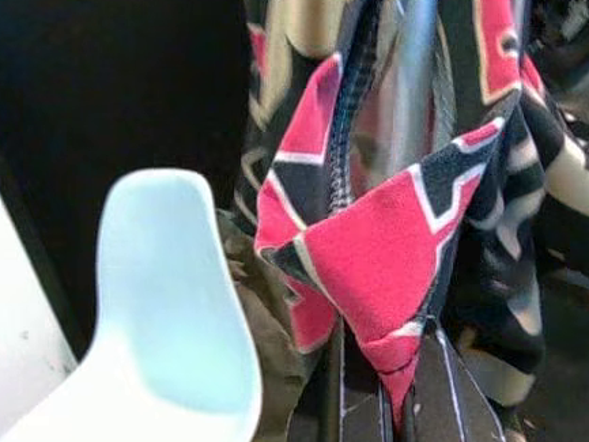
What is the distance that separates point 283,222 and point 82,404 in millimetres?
983

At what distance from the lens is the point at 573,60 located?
0.254 m

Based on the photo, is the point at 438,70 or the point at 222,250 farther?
the point at 222,250

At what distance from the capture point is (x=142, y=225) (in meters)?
0.952

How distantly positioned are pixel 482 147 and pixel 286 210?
33mm

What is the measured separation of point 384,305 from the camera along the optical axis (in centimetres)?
7.6

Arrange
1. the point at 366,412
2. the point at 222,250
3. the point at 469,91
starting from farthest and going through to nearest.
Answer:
the point at 222,250, the point at 469,91, the point at 366,412

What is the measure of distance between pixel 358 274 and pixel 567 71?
0.233 meters

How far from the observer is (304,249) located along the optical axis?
78mm

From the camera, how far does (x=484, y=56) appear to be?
10.0 centimetres

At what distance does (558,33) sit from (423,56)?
7.03 inches

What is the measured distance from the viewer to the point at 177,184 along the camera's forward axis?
2.946 ft

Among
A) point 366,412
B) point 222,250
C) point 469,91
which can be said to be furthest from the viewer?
point 222,250

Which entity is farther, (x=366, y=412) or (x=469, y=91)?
(x=469, y=91)

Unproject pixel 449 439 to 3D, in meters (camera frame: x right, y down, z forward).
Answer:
(0.020, 0.028, 0.068)

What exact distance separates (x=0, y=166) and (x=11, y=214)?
0.279 feet

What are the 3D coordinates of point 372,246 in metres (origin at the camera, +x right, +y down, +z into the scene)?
(0.011, 0.004, 0.077)

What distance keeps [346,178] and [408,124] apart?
0.052ft

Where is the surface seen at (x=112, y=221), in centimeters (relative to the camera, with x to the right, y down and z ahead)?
(-31.6, 0.1, 98.7)

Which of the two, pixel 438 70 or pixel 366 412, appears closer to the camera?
pixel 366 412

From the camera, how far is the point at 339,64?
0.103 m

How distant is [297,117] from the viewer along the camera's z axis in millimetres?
101

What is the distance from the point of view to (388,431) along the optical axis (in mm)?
70
